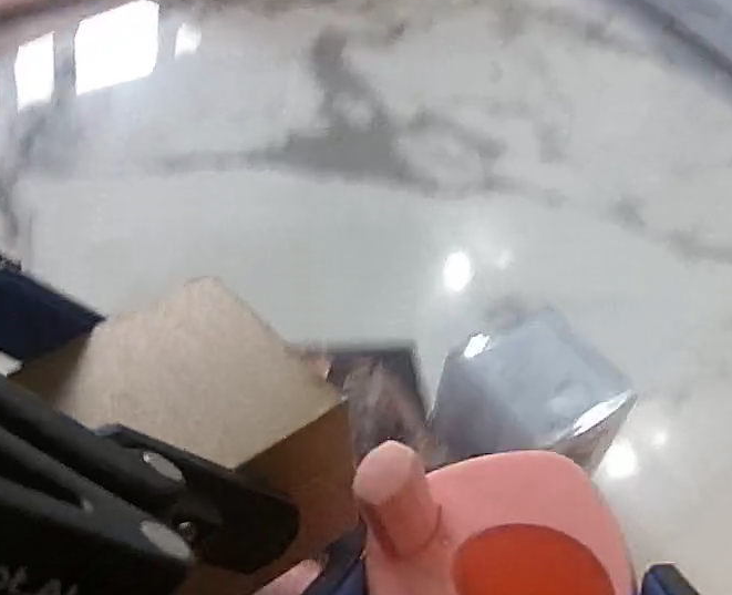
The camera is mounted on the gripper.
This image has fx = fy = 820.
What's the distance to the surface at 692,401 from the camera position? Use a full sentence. The surface at 692,401 sits 32.1 centimetres from the camera.
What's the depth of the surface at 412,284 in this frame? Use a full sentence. In camera coordinates, the surface at 412,284 has a depth of 34.7 centimetres.
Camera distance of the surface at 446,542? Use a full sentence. The surface at 446,542 appears at a camera distance of 12.1 centimetres.
